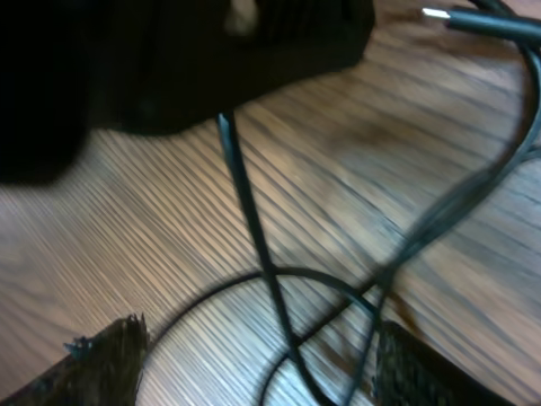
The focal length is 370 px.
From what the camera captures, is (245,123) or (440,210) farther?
(245,123)

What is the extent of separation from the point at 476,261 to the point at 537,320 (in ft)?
0.082

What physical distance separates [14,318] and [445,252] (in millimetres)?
268

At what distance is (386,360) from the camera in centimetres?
8.9

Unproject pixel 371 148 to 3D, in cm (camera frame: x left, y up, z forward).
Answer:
(-3.8, 2.1, 13.8)

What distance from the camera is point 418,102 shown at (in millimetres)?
130

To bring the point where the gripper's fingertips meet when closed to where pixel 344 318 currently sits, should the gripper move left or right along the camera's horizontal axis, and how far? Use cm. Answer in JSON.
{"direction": "right", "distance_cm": 3.0}

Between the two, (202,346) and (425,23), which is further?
(202,346)

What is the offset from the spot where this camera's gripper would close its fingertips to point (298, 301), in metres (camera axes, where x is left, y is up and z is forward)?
(-0.013, -0.007, 0.058)

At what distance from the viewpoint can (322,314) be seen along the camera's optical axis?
0.487 feet

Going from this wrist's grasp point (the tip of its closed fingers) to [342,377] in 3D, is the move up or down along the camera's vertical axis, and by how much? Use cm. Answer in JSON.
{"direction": "down", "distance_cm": 3.5}

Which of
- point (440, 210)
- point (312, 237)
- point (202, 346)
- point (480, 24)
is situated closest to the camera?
point (480, 24)

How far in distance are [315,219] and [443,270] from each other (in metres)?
0.050

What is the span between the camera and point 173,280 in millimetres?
182

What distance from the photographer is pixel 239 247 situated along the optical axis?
16.5 cm

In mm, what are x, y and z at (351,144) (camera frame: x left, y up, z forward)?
(-31, 22, 142)

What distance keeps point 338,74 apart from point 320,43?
2.40 inches

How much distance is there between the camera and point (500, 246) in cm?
12.1

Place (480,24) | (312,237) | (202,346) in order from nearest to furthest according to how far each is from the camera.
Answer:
(480,24) < (312,237) < (202,346)

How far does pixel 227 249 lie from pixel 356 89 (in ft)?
0.288

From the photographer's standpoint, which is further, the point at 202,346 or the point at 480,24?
the point at 202,346

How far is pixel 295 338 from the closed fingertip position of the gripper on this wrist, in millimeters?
64

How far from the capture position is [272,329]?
0.159m

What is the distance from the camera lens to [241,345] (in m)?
0.165

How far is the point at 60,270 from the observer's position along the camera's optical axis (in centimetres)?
22.0

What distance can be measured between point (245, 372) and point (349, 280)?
2.62 inches

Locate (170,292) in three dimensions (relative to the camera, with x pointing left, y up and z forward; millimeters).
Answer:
(50, -45, 183)
